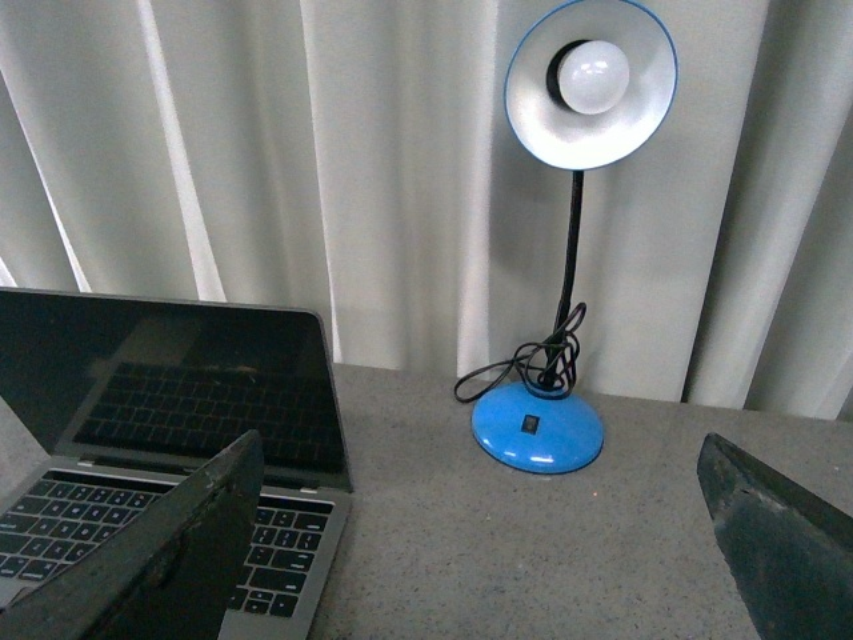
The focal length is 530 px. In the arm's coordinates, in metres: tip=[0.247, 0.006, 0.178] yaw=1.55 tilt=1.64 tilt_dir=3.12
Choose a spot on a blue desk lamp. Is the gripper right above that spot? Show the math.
Blue desk lamp: pixel (593, 70)
Spot straight below the gripper: below the picture
Offset right in the picture ≈ 0.107 m
Offset up in the picture ≈ 0.324 m
Picture right, in the arm's axes = (cos(yaw), sin(yaw)) = (cos(1.55), sin(1.55)) = (0.021, 1.000)
Picture up, in the arm's axes = (-sin(yaw), cos(yaw)) = (-1.000, 0.021)
Move = offset right × picture right + offset up × picture up = 0.107 × (0.021, 1.000) + 0.324 × (-1.000, 0.021) = (-0.322, 0.114) m
Target = tip + move = (0.247, 0.006) + (-0.322, 0.114) = (-0.075, 0.120) m
Length of the move = √((-0.322)² + 0.114²) = 0.342 m
Lined up (within 0.02 m)? 0.342 ≥ 0.02, so no
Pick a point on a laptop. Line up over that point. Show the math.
Laptop: pixel (131, 390)
Spot straight below the gripper: below the picture
Offset right in the picture ≈ -0.249 m
Offset up in the picture ≈ 0.279 m
Picture right, in the arm's axes = (cos(yaw), sin(yaw)) = (cos(1.55), sin(1.55)) = (0.021, 1.000)
Picture up, in the arm's axes = (-sin(yaw), cos(yaw)) = (-1.000, 0.021)
Move = offset right × picture right + offset up × picture up = -0.249 × (0.021, 1.000) + 0.279 × (-1.000, 0.021) = (-0.284, -0.243) m
Target = tip + move = (0.247, 0.006) + (-0.284, -0.243) = (-0.037, -0.237) m
Length of the move = √((-0.284)² + (-0.243)²) = 0.374 m
Lined up before the move (within 0.02 m)? 0.374 ≥ 0.02, so no
